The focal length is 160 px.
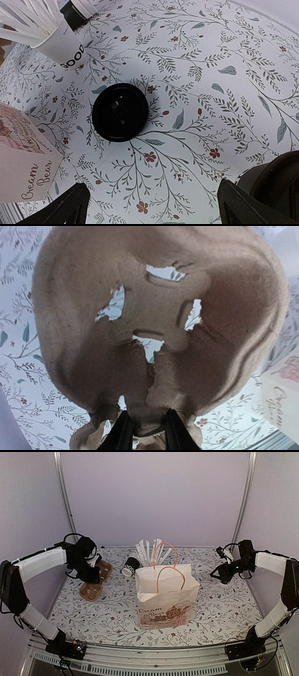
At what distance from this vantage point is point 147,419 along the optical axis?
8.1 centimetres

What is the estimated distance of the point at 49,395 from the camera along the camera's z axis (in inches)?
8.23

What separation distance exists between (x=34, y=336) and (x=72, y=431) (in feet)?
0.556

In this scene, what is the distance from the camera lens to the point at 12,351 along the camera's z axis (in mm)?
198

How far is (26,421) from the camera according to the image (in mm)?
210

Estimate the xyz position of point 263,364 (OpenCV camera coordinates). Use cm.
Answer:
(20.5, 5.1, 23.0)

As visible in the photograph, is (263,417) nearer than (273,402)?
No

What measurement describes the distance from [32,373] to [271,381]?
39.0 cm

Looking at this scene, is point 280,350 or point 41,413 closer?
point 41,413

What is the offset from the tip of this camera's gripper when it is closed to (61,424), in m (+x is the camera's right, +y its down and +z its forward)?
(-0.147, 0.099, 0.121)

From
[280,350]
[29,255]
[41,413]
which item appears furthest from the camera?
[280,350]

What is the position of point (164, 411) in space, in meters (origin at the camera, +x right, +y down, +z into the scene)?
(0.009, 0.043, 0.083)

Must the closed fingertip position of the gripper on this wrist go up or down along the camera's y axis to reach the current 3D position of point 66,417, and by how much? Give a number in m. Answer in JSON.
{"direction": "down", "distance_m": 0.082}

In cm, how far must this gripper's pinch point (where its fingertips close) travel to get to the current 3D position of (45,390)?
20.4

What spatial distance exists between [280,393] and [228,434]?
12.5 centimetres

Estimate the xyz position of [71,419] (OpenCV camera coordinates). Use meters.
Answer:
(-0.124, 0.135, 0.215)

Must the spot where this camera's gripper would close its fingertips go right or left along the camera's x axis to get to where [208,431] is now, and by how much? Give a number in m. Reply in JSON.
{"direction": "right", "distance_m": 0.106}

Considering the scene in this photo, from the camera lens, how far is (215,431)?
23.4cm

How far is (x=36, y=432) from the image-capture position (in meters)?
0.213

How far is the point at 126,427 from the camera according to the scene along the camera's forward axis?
0.238 feet

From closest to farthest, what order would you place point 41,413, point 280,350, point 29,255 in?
point 29,255, point 41,413, point 280,350

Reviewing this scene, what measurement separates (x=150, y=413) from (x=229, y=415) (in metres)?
0.231

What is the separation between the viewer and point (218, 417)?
0.231 m

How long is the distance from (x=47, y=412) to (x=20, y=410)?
6.9 centimetres

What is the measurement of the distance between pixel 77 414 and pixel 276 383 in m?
0.323

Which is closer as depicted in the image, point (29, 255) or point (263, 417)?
point (29, 255)

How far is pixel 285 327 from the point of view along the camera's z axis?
22.8 cm
